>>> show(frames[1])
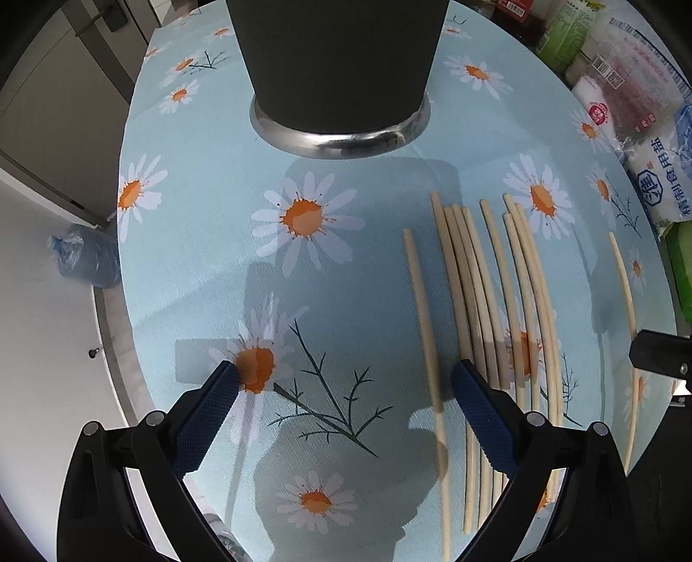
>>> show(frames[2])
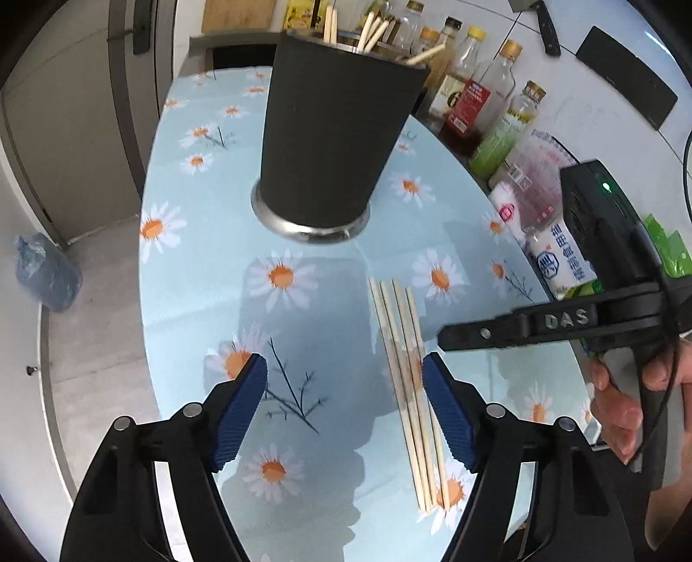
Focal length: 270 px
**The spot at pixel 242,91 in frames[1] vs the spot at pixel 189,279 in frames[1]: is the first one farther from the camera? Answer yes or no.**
Yes.

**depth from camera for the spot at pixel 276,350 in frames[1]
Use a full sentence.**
From where the picture was taken, the spot at pixel 276,350 in frames[1] is about 4.6 inches away.

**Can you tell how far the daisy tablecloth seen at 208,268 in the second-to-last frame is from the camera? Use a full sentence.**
The photo places the daisy tablecloth seen at 208,268 in the second-to-last frame at a depth of 4.8 inches.

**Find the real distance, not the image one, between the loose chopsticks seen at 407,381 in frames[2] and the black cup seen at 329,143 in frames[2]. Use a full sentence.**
The 3D distance between the loose chopsticks seen at 407,381 in frames[2] and the black cup seen at 329,143 in frames[2] comes to 7.0 inches.

